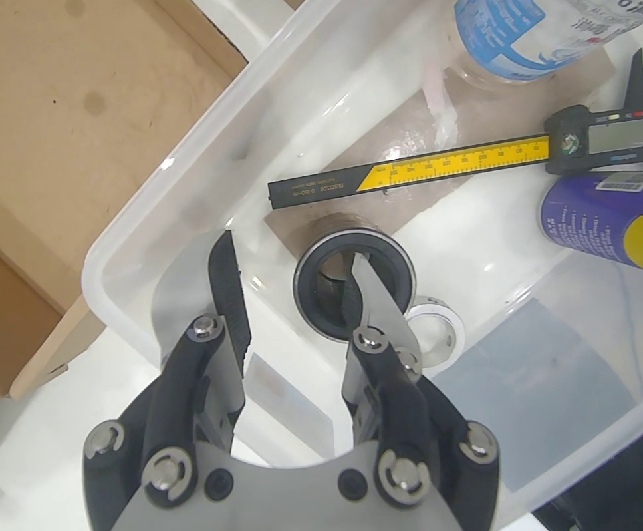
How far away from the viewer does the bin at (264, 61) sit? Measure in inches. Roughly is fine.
4 in

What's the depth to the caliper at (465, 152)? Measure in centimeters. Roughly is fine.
18 cm

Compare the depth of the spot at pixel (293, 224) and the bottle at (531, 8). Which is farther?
the spot at pixel (293, 224)

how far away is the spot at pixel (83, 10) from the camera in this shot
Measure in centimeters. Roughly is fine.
16 cm

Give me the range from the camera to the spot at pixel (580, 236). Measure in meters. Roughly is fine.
0.17 m

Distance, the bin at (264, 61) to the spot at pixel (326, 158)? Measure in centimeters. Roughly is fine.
10 cm

